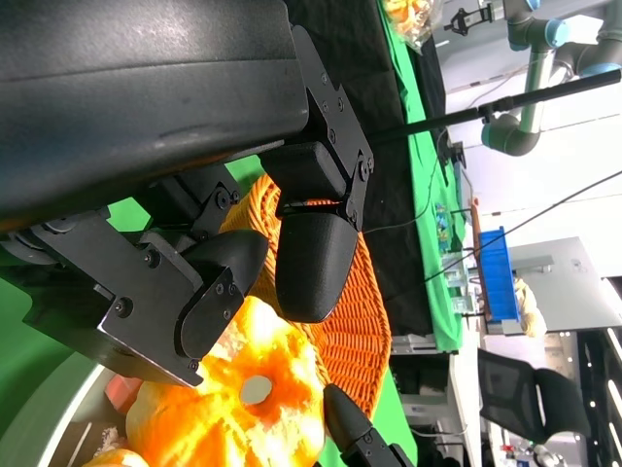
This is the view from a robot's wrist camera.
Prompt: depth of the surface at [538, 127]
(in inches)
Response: 53 inches or so.

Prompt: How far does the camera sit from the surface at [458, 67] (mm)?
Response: Around 1719 millimeters.

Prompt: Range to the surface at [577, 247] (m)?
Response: Its depth is about 1.52 meters.

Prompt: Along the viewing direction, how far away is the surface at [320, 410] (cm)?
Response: 22 centimeters from the camera.

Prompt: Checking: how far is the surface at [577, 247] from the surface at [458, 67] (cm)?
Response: Around 93 centimeters, point to point.

